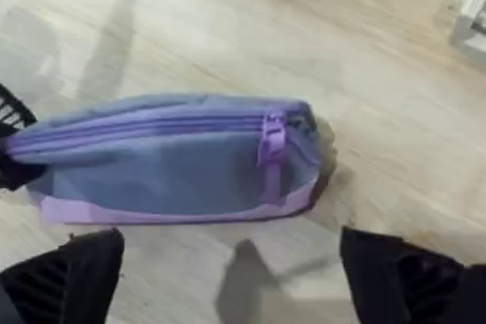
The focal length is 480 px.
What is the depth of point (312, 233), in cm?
34.2
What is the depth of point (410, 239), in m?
0.326
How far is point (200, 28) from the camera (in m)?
0.377
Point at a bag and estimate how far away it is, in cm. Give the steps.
Position in the image: (161, 160)
Edge pixels: (23, 162), (318, 156)
Size in pixels = √((318 - 23)² + (162 - 156)²) = 295 px
Actual size ≈ 18.9 cm
Depth = focal length × actual size / size in pixels = 480 × 18.9 / 295 = 30.8 cm
